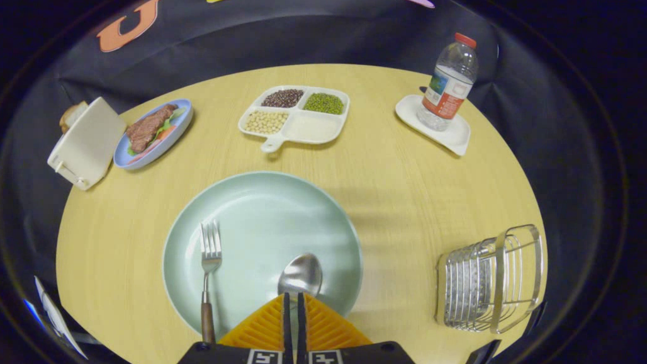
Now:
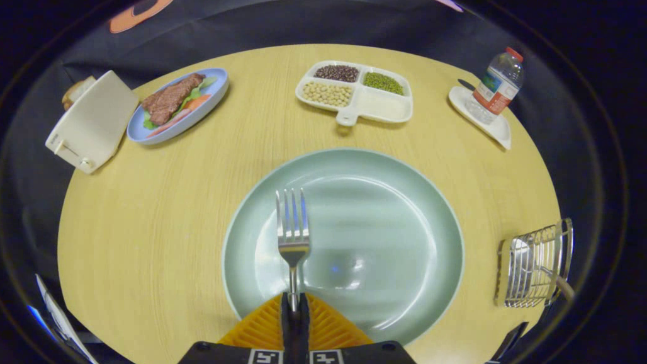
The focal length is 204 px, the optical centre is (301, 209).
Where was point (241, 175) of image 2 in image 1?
[189, 197]
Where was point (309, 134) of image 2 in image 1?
[244, 161]
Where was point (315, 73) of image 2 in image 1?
[263, 101]
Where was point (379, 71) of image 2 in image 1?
[325, 91]
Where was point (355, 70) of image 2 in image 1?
[300, 94]
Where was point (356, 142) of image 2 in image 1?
[282, 165]
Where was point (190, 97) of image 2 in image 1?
[162, 128]
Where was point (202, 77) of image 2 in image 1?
[174, 107]
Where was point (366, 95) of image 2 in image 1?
[300, 119]
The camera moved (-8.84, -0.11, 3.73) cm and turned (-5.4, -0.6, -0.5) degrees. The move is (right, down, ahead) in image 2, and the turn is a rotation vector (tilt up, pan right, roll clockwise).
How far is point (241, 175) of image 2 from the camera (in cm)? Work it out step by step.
Match in image 1: (189, 197)
Lens distortion: too large to triangulate
Depth: about 21.8 cm
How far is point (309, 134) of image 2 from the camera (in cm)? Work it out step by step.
Match in image 1: (244, 161)
Lens distortion: too large to triangulate
Depth: about 23.0 cm
